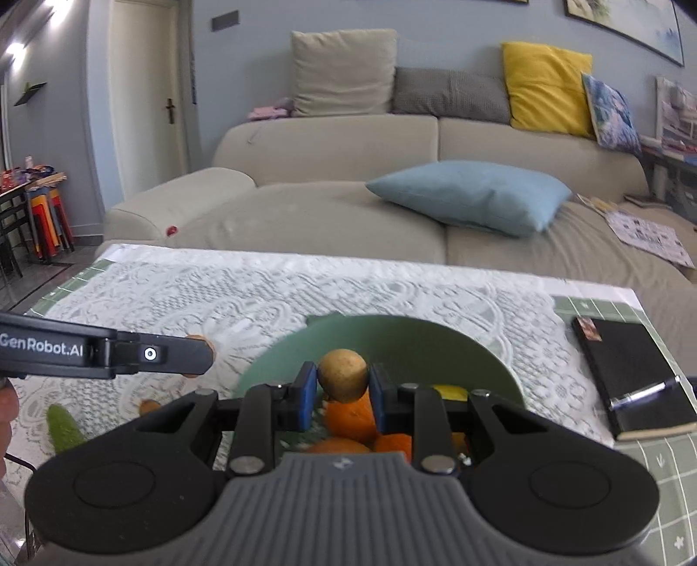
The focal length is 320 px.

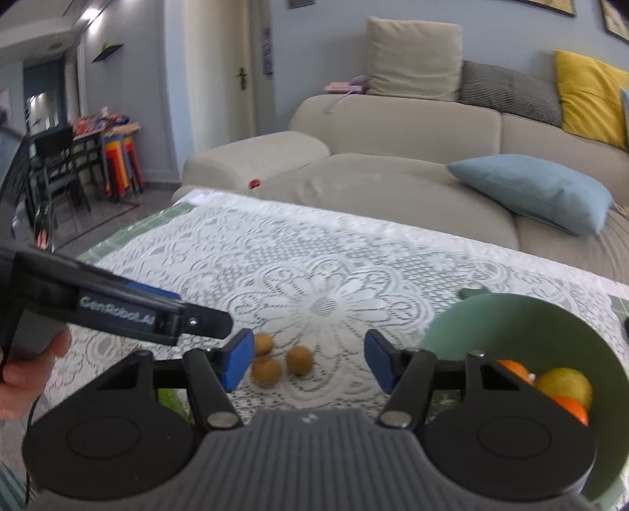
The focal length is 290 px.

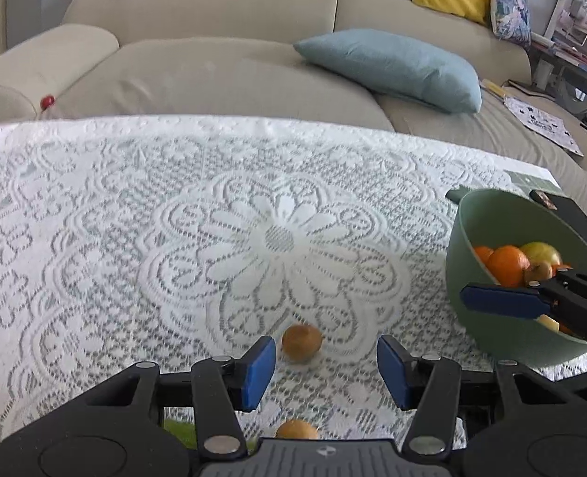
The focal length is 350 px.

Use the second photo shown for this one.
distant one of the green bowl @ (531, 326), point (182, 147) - point (182, 147)
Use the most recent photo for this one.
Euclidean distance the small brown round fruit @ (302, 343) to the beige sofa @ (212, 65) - 0.669 m
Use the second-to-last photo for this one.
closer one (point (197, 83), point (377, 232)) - point (377, 232)
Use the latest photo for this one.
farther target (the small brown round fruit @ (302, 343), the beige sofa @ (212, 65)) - the beige sofa
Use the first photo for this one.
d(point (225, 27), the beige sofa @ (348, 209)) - 1.370 m
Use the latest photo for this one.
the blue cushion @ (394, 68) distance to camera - 0.693 m
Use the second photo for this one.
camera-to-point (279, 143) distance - 1.094 m
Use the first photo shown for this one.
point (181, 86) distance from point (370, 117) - 2.308 m
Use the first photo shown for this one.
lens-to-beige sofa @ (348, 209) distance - 0.795 m
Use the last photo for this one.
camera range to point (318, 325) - 0.266 m
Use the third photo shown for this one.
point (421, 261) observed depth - 0.341 m
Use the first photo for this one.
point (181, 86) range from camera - 2.299 m
